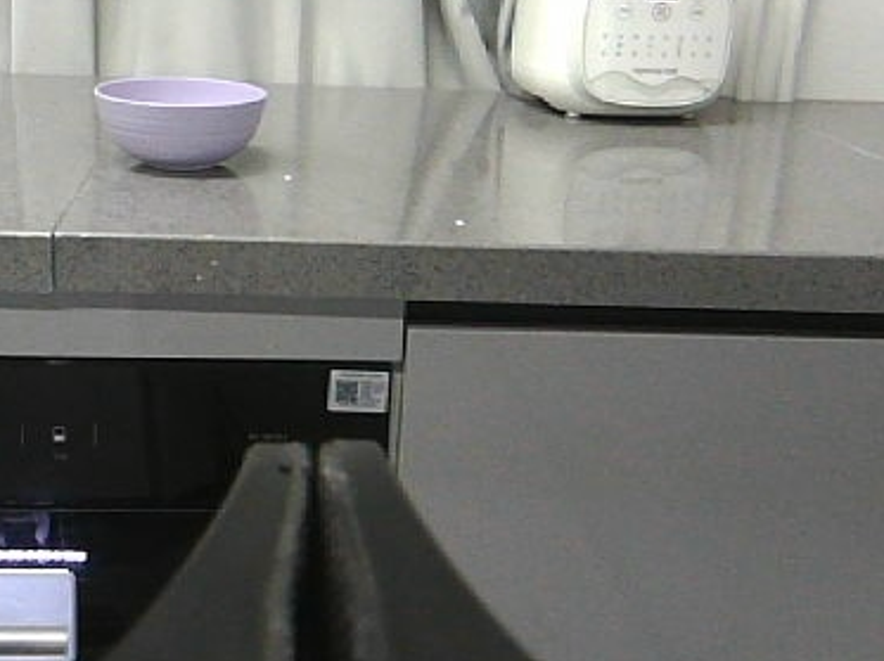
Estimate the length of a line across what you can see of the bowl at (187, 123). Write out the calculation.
Real size ≈ 11.7 cm
Endpoints: (103, 123), (259, 123)
Size in the image = 259 − 103 = 156 px
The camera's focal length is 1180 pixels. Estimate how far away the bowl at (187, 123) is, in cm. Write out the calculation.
Depth = focal length × real size / size in the image = 1180 × 11.7 / 156 = 88.5 cm
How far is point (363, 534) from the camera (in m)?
0.096
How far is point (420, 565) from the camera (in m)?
0.092
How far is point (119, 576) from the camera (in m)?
0.824
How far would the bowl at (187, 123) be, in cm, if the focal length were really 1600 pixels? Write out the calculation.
Depth = focal length × real size / size in the image = 1600 × 11.7 / 156 = 120.0 cm
